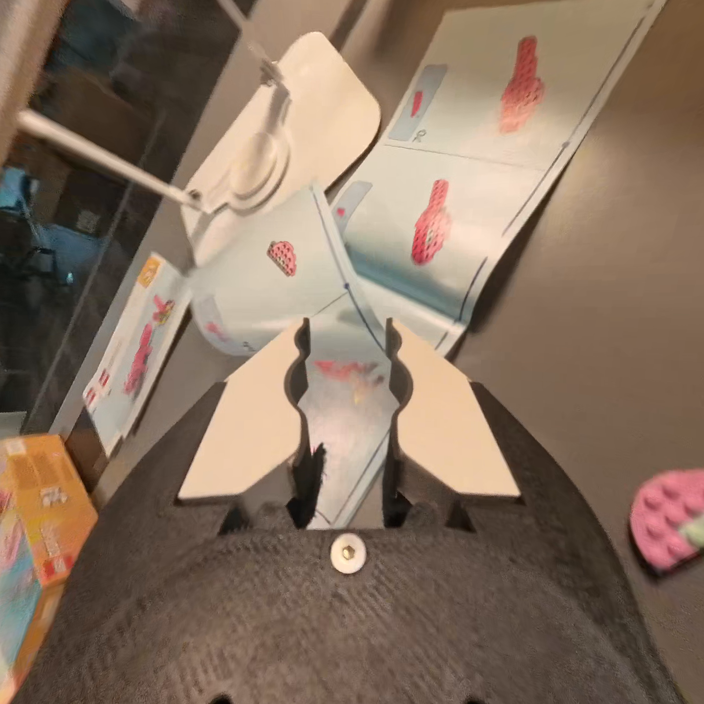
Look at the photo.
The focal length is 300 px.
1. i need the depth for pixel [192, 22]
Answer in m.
That's 1.946 metres.
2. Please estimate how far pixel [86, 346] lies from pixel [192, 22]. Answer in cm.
Straight line: 232.3 centimetres.
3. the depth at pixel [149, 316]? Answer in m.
Maybe 0.353 metres.
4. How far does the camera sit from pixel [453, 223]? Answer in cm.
Somewhere near 16.9 centimetres.
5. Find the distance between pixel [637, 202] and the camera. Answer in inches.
The depth is 5.5 inches.
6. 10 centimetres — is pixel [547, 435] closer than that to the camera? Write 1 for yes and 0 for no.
0
